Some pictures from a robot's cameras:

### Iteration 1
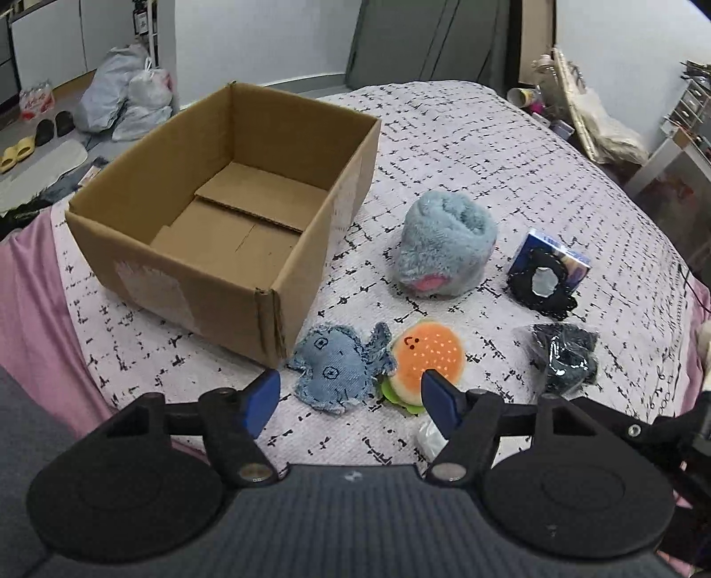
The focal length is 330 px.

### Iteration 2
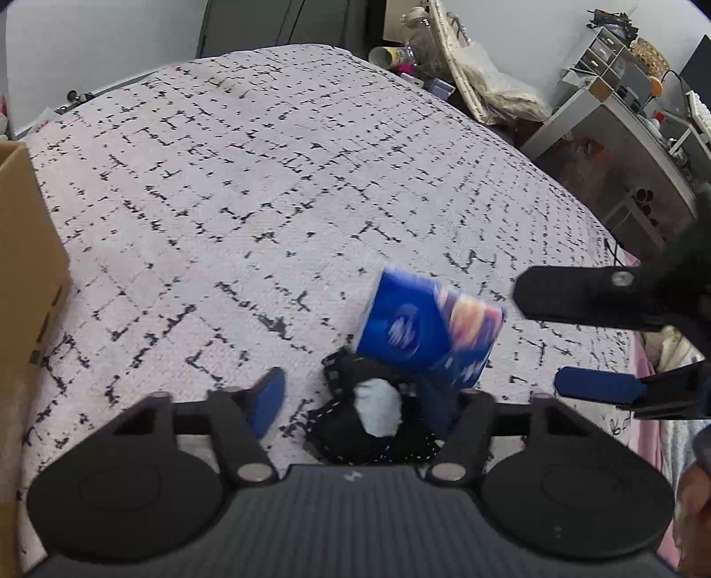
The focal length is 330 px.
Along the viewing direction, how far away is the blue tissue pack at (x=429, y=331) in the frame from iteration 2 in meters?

0.146 m

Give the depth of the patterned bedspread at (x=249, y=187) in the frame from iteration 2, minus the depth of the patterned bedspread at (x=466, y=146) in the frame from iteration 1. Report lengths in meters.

-0.205 m

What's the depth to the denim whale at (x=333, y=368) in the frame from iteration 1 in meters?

0.201 m

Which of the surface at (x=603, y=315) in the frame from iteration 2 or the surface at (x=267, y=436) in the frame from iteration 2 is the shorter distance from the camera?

The surface at (x=603, y=315) in the frame from iteration 2

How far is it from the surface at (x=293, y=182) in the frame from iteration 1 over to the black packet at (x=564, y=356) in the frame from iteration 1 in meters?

0.289 m

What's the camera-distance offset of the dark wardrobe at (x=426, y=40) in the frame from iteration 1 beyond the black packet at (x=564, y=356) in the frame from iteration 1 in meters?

0.870 m

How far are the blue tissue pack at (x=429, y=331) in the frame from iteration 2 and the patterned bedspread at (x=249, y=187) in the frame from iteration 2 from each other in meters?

0.157 m

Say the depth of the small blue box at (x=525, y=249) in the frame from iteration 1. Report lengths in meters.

0.271 m

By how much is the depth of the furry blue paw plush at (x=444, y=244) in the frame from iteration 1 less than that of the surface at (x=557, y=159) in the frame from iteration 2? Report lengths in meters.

0.475 m

